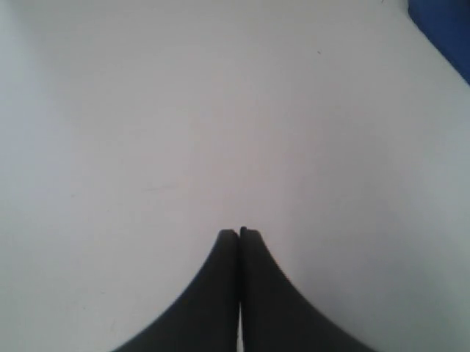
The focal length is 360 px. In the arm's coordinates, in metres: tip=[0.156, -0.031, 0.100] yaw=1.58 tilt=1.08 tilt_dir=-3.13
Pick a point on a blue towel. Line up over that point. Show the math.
Blue towel: pixel (443, 20)
Where the gripper would land: (236, 346)
Offset right in the picture ≈ 0.224 m
Offset up in the picture ≈ 0.323 m
Picture right, in the arm's axes = (cos(yaw), sin(yaw)) = (cos(1.58), sin(1.58)) = (-0.009, 1.000)
Picture up, in the arm's axes = (-sin(yaw), cos(yaw)) = (-1.000, -0.009)
Move = offset right × picture right + offset up × picture up = 0.224 × (-0.009, 1.000) + 0.323 × (-1.000, -0.009) = (-0.325, 0.221) m
Goal = tip + move = (0.156, -0.031) + (-0.325, 0.221) = (-0.169, 0.190) m
Distance to move = √((-0.325)² + 0.221²) = 0.393 m
Already lined up (within 0.02 m)? 0.393 ≥ 0.02, so no
